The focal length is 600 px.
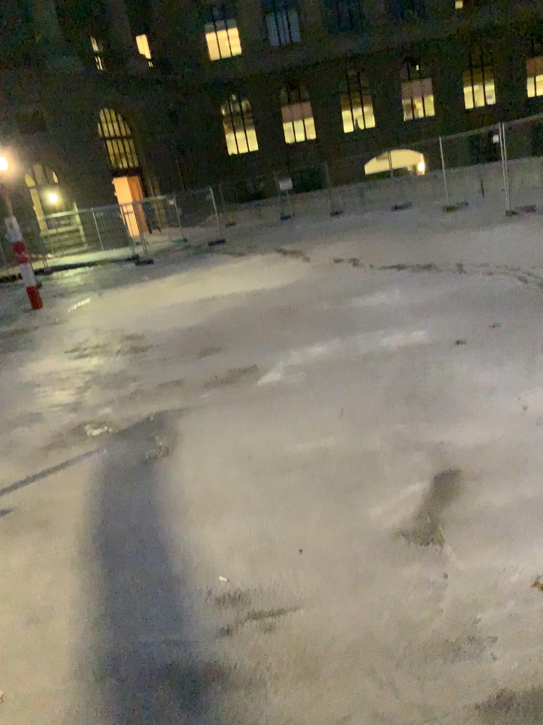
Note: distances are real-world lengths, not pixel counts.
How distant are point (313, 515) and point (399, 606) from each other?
79cm

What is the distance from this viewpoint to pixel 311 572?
2.66 m

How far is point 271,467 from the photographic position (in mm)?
3709

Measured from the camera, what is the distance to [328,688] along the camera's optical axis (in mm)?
2102

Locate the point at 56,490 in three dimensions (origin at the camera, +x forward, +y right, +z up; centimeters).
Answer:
(388, -137, -87)

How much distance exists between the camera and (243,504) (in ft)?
10.9

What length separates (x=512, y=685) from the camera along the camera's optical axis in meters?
1.97

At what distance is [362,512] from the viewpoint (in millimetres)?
3049

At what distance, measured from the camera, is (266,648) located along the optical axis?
2.30 m

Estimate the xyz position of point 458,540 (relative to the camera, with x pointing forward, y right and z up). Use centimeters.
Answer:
(267, 83, -83)

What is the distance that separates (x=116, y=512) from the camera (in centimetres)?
345

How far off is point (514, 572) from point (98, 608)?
1.78 metres

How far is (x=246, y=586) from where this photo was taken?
2646 millimetres

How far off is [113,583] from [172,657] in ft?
1.99

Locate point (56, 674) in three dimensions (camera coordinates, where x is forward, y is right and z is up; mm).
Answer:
(2373, -841, -1256)

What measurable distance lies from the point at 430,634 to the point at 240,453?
6.43ft
